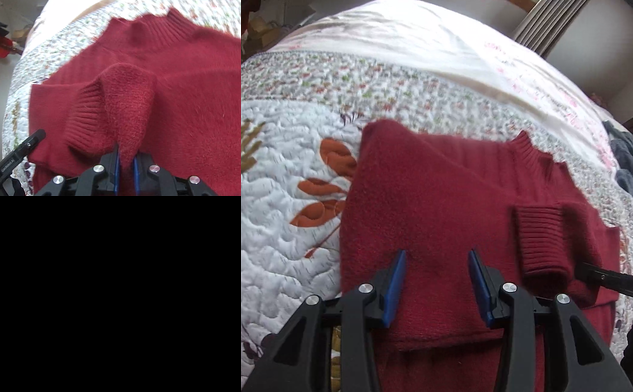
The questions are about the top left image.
(1) Give me the range from the camera to the red sweater at <210, 111>. Give it in meters.
Solution: Around 0.104 m.
(2) Please tell me the depth of the point at <22, 65> as seen from the camera. Give it in meters.
Solution: Around 0.440 m.
(3) Which one is deeper in the image, the point at <170, 57> or the point at <39, 115>?
Solution: The point at <39, 115>.
(4) Between the point at <22, 65> and the red sweater at <210, 111>, what's the distance (meters)?
Solution: Around 0.640 m.
